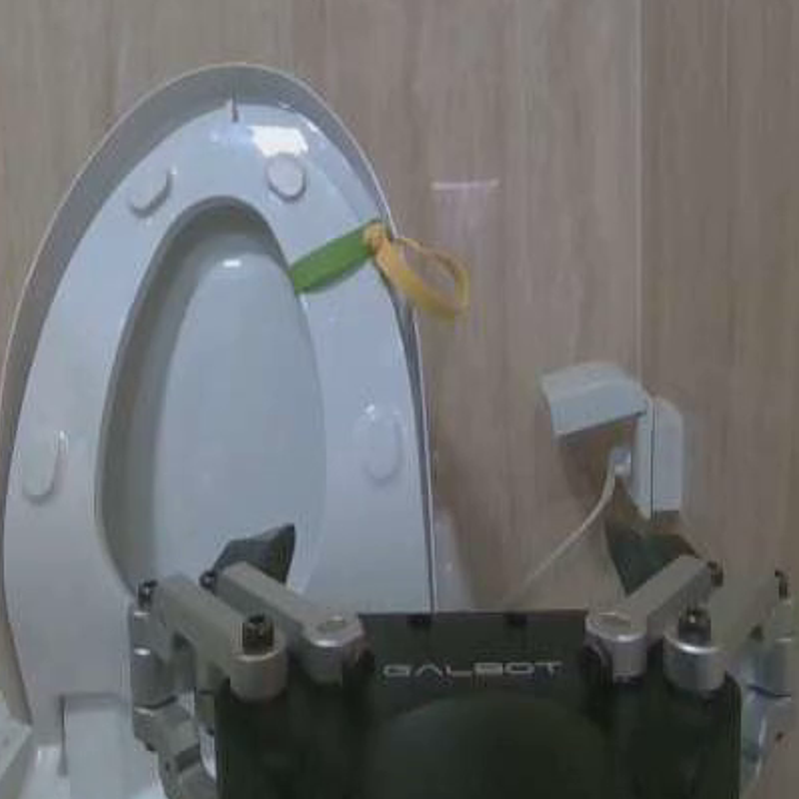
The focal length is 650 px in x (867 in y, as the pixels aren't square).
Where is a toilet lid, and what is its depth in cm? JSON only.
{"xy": [193, 405], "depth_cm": 60.6}
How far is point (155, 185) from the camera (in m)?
0.590
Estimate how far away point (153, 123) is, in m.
0.605
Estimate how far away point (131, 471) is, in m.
0.590
